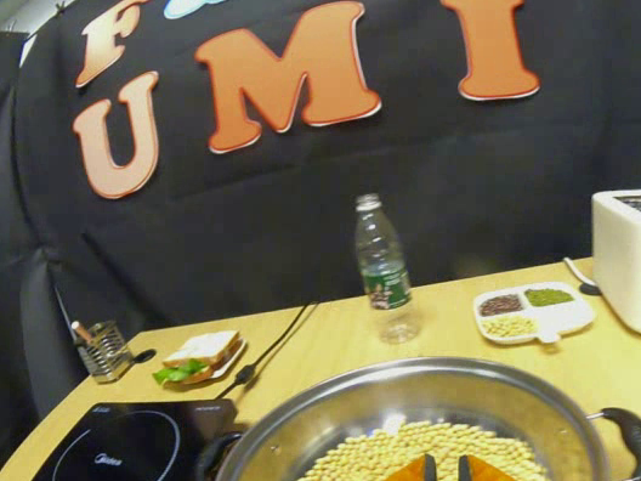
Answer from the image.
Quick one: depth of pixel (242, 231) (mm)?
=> 825 millimetres
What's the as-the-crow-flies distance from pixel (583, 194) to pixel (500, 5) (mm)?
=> 486 millimetres
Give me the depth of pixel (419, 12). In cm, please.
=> 63.6 centimetres
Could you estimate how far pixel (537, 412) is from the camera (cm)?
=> 21.5 centimetres
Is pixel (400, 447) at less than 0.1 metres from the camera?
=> No
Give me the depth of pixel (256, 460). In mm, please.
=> 253 millimetres
